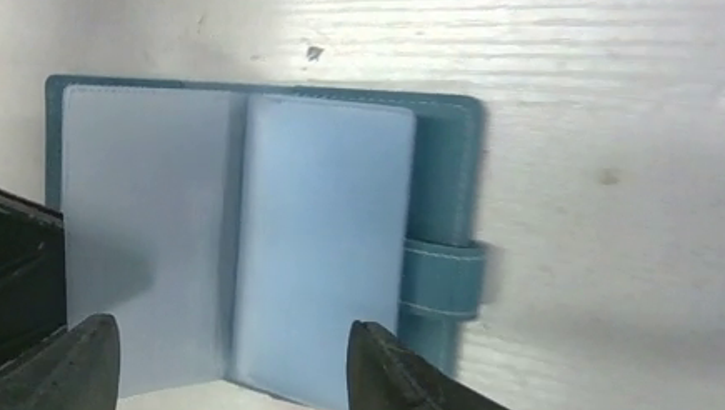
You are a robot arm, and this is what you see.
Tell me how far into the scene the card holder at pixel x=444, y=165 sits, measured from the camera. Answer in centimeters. Approximately 22.0 cm.
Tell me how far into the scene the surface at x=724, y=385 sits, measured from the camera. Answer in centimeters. Approximately 21.0 cm.
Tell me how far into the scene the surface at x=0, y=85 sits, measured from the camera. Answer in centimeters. Approximately 27.1 cm.
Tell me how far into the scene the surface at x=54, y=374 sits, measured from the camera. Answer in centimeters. Approximately 10.0 cm.
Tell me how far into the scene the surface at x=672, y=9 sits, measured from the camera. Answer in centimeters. Approximately 20.5 cm.
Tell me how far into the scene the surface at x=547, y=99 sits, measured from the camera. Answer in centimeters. Approximately 21.5 cm.
